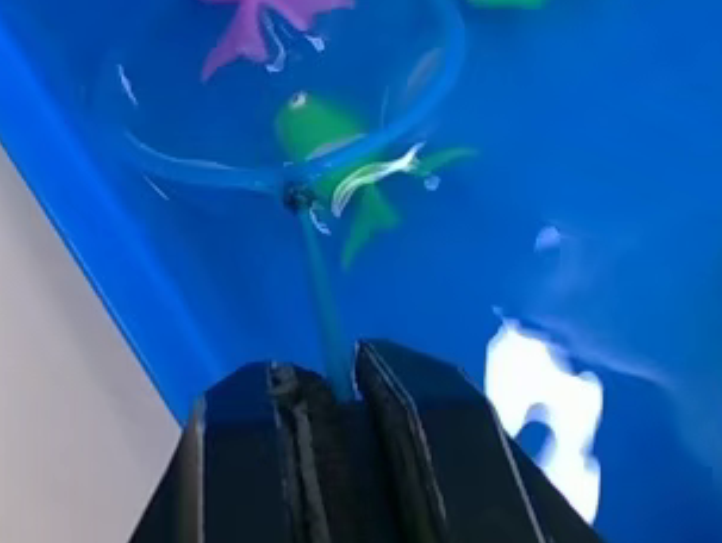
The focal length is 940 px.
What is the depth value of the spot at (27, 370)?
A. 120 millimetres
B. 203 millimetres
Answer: B
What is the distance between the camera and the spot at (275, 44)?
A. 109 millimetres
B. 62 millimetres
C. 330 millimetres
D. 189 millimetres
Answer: D
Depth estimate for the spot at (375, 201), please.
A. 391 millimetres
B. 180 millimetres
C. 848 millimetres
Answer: B
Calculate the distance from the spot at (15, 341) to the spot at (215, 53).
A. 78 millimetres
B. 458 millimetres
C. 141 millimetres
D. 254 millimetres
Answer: A
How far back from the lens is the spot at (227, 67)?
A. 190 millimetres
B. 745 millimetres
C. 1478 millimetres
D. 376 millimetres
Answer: A
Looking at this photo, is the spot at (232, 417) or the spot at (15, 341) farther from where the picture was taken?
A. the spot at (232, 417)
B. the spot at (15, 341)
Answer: B
